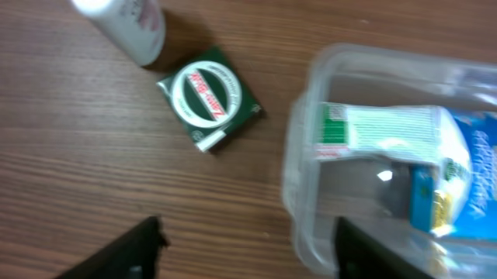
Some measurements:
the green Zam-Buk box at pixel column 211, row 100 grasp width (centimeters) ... 6.1
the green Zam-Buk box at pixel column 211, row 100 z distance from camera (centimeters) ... 22.0
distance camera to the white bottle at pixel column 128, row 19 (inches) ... 6.6
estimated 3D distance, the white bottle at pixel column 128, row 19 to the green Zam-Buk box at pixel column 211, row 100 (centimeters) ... 8.5
